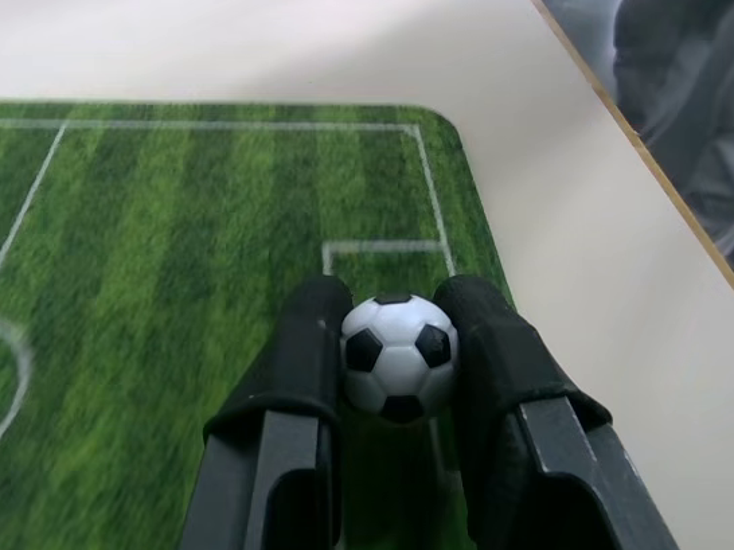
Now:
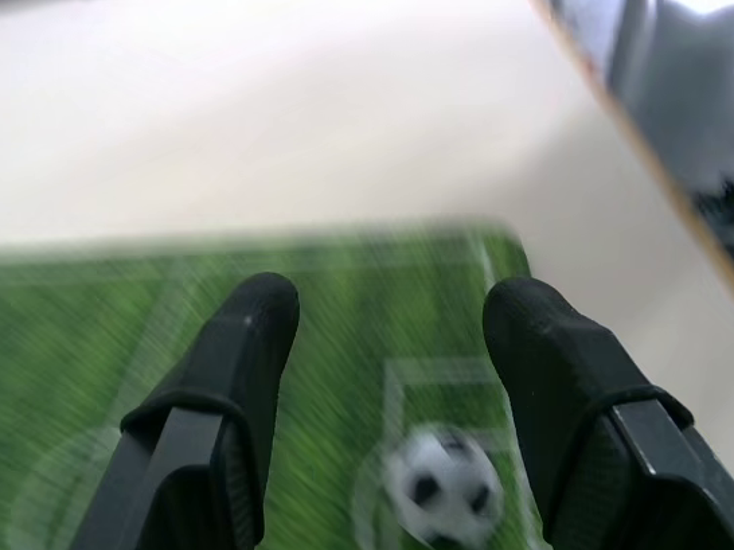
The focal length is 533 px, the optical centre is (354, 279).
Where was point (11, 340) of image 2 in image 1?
out of view
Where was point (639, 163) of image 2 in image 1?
[563, 55]
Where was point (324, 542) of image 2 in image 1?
hidden
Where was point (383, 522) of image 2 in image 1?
hidden
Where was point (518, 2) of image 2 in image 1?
out of view
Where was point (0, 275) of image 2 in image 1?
out of view
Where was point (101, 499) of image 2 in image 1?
on the gripper
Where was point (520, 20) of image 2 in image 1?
out of view
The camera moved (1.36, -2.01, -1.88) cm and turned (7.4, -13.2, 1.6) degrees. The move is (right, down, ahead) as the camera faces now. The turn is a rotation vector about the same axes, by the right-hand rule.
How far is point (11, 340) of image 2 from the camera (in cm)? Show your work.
In image 1: out of view, so can't triangulate
Depth ≈ 21.7 cm
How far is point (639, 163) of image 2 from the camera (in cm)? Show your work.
In image 1: (563, 55)
Lens distortion: small
Corrected for the turn = (563, 55) rotated by (-7.4, 13.2, -1.6) degrees = (701, 102)
Disparity in x = 701 - 639 = 62 px
Pixels from centre = 701 - 354 = 347 px
Depth = (focal length · move right - pixels from centre · move ahead) / disparity = (533 · 1.36 - 347 · (-1.88)) / 62 = (724.88 - (-652.36)) / 62 = 1377.24 / 62 = 22.2 cm
